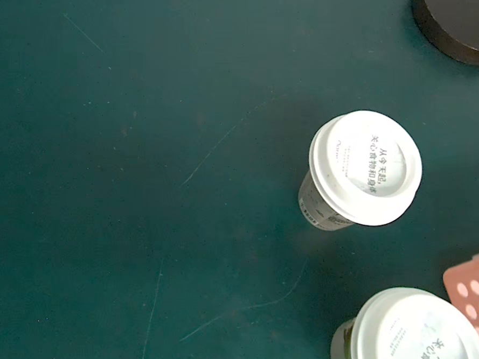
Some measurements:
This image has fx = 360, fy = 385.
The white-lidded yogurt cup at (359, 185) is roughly 7 centimetres across.
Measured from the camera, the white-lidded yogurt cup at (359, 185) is 24 centimetres away.
